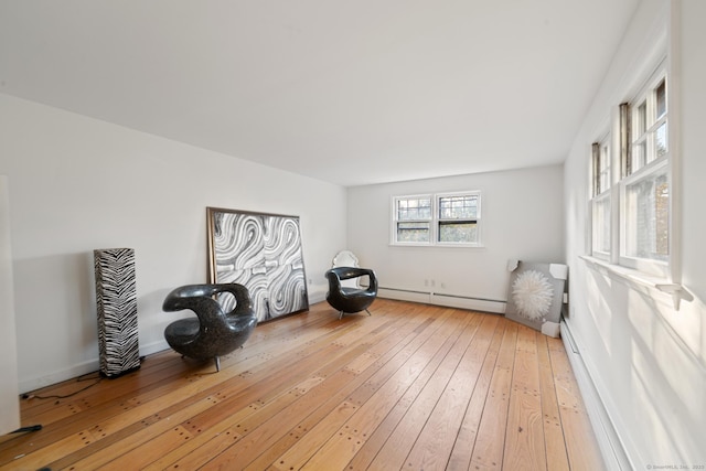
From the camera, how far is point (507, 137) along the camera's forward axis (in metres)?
3.06

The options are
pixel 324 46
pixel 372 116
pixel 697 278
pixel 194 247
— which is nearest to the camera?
pixel 697 278

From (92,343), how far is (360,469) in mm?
2793

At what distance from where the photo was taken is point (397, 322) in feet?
13.5

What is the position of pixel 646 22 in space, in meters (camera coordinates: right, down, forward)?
(1.34, -0.97, 1.24)

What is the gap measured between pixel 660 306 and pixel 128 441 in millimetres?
2930

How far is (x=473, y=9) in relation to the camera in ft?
4.36

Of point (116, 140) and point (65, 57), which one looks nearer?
point (65, 57)

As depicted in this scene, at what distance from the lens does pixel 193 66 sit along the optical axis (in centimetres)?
181

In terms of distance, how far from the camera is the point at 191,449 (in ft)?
5.51

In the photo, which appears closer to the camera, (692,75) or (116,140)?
(692,75)

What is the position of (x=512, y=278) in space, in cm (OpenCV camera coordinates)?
(259, 70, 443)

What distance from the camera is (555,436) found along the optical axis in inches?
70.1

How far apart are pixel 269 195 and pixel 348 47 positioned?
10.3 feet

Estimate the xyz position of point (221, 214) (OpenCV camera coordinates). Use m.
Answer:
(-1.79, -0.28, 3.71)

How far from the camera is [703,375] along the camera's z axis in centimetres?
82

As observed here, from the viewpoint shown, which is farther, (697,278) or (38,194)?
(38,194)

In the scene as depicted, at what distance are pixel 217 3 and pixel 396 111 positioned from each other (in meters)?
1.55

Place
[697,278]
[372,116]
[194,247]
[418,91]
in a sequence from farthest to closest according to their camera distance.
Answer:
1. [194,247]
2. [372,116]
3. [418,91]
4. [697,278]

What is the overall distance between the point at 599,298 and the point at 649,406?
101 cm

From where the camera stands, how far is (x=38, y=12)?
136 centimetres

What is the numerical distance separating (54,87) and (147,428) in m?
2.60

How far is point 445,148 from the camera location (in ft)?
11.3
